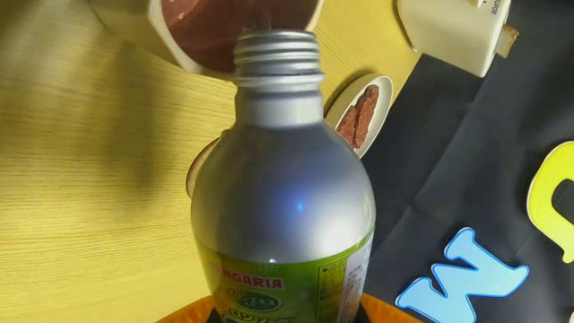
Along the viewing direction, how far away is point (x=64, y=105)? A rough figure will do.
That's 0.18 m.
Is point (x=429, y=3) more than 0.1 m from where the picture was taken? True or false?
True
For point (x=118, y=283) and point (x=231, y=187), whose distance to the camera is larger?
Point (x=118, y=283), I'd say.
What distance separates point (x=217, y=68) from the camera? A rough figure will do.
0.12 m.
